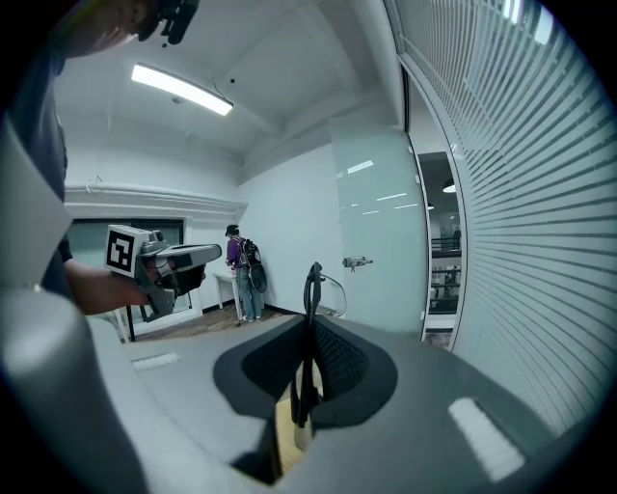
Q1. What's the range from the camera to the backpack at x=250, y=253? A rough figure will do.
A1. Depth: 2.22 metres.

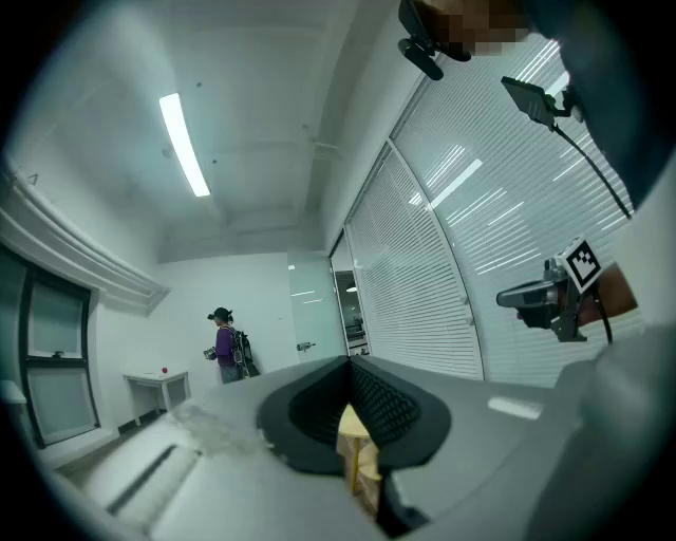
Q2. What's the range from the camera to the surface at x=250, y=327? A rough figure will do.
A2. Depth: 2.07 metres.

